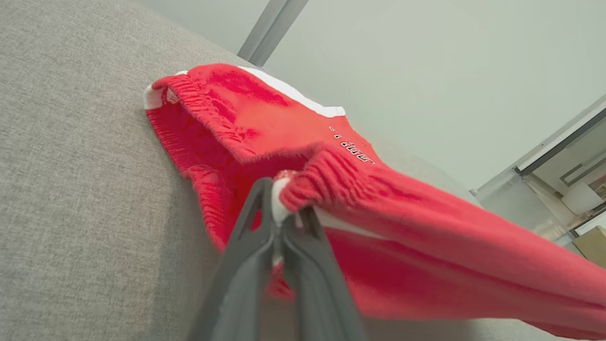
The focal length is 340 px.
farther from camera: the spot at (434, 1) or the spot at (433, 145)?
spot at (433, 145)

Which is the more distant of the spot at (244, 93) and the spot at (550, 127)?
spot at (550, 127)

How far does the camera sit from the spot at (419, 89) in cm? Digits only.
95.4

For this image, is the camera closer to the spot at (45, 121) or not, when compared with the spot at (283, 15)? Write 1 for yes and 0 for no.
1

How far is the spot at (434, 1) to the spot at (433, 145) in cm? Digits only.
46.6

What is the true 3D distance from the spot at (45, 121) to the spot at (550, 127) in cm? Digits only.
140.4

